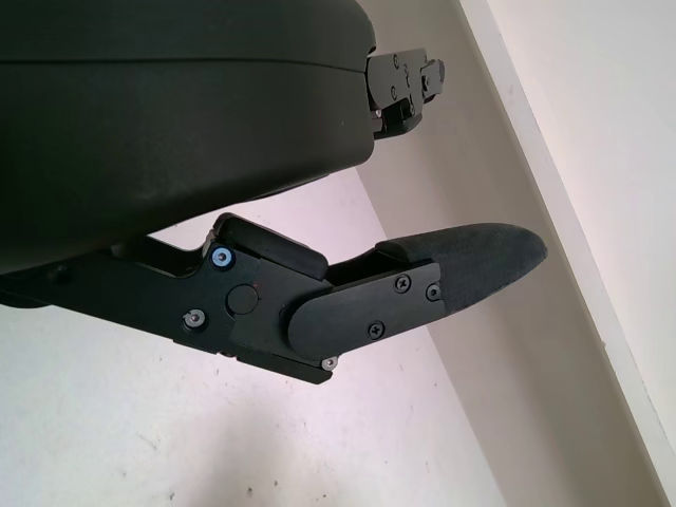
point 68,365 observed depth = 168 mm.
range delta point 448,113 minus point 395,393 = 91 mm.
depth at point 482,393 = 500 mm.
